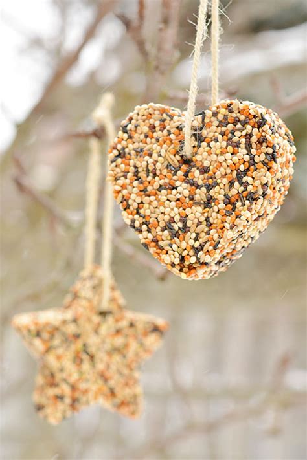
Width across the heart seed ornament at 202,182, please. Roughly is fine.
7 centimeters.
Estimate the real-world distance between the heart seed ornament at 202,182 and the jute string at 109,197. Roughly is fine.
10 centimeters.
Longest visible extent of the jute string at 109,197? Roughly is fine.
10 centimeters.
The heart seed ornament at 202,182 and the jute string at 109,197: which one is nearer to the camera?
The heart seed ornament.
